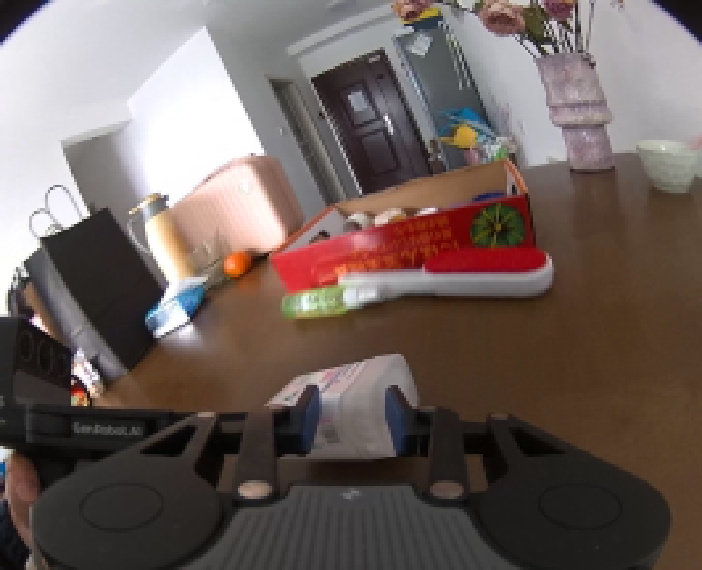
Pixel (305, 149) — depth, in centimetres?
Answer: about 354.2cm
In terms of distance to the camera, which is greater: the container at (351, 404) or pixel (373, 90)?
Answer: pixel (373, 90)
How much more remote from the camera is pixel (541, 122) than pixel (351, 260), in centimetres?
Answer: about 75.6cm
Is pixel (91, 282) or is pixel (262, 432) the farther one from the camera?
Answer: pixel (91, 282)
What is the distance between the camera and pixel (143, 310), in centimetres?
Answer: about 60.5cm
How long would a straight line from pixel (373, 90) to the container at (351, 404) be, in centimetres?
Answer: about 490.6cm
